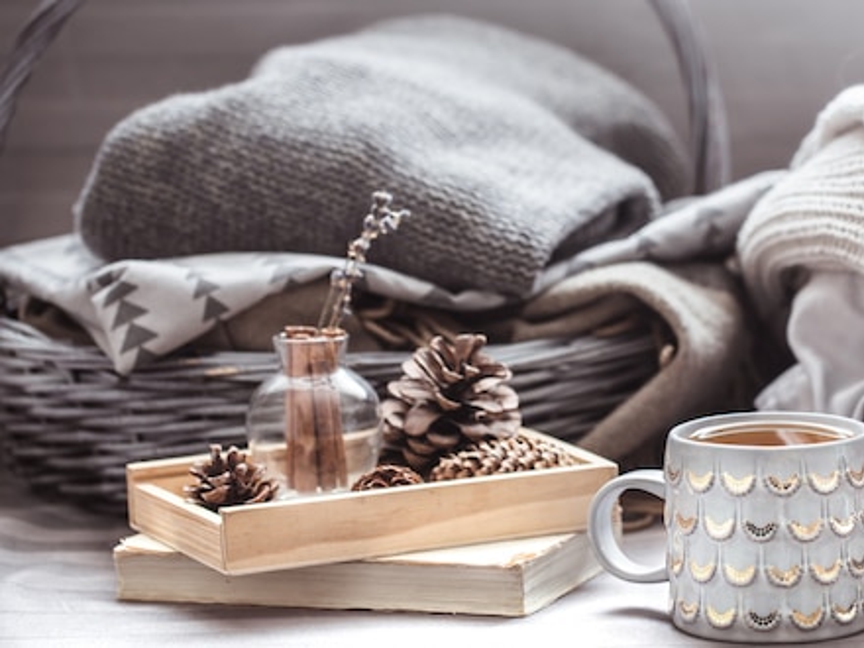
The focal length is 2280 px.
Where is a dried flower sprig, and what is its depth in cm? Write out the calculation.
Location: (356, 258)
Edge pixels: (321, 328), (391, 195)
Size in the image = sqrt((391 - 321)^2 + (328 - 195)^2) = 150 px
Actual size: about 8.0 cm
Distance from the camera = focal length * actual size / size in the image = 2280 * 8.0 / 150 = 121.6 cm
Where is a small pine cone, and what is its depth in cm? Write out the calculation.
Location: (501, 458)
Edge pixels: (432, 470), (564, 450)
Size in the image = sqrt((564 - 432)^2 + (470 - 450)^2) = 134 px
Actual size: about 6.7 cm
Distance from the camera = focal length * actual size / size in the image = 2280 * 6.7 / 134 = 114.0 cm
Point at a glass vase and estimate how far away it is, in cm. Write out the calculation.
Location: (313, 415)
Edge pixels: (309, 326), (317, 493)
Size in the image = sqrt((317 - 309)^2 + (493 - 326)^2) = 167 px
Actual size: about 8.4 cm
Distance from the camera = focal length * actual size / size in the image = 2280 * 8.4 / 167 = 114.7 cm
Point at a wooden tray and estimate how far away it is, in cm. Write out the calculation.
Location: (360, 517)
Edge pixels: (132, 525), (615, 474)
Size in the image = sqrt((615 - 132)^2 + (525 - 474)^2) = 486 px
Actual size: about 23.3 cm
Distance from the camera = focal length * actual size / size in the image = 2280 * 23.3 / 486 = 109.3 cm
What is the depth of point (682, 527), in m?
1.03
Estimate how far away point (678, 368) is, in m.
1.26
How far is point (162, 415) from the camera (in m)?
1.24
